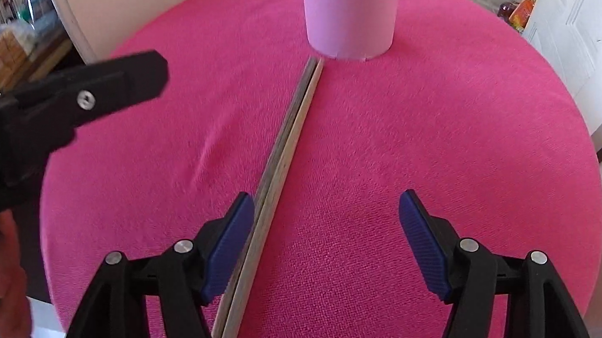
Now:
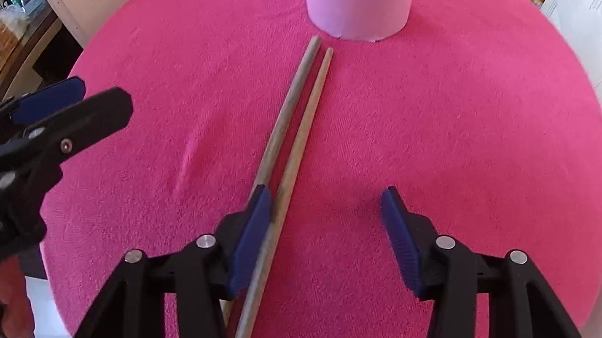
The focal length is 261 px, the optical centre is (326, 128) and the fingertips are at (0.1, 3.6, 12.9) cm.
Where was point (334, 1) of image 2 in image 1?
[330, 28]
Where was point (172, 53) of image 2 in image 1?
[188, 71]
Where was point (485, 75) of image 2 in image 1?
[461, 82]
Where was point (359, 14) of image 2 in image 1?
[351, 39]
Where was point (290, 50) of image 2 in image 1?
[294, 68]
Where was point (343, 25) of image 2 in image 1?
[338, 47]
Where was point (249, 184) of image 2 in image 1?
[261, 173]
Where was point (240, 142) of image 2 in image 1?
[253, 139]
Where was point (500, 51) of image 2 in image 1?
[473, 62]
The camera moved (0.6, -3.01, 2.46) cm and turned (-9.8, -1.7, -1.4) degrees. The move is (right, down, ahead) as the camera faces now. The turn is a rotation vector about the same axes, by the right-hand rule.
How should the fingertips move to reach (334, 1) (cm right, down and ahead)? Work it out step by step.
Match in image 1: (330, 28)
Lens distortion: too large to triangulate
Depth by eye ≈ 14.5 cm
Right of the camera ≈ 0.4 cm
Down from the camera ≈ -7.7 cm
From the fingertips = (right, down, depth) − fingertips = (0.4, -7.7, 14.5) − (0.1, 3.6, 12.9) = (0.3, -11.3, 1.6) cm
Would the fingertips close on that exact spot? no
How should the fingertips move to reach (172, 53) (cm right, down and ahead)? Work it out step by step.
Match in image 1: (188, 71)
Lens distortion: too large to triangulate
Depth by eye ≈ 17.8 cm
Right of the camera ≈ -12.5 cm
Down from the camera ≈ -6.0 cm
From the fingertips = (right, down, depth) − fingertips = (-12.5, -6.0, 17.8) − (0.1, 3.6, 12.9) = (-12.6, -9.6, 4.9) cm
Would the fingertips close on that exact spot? no
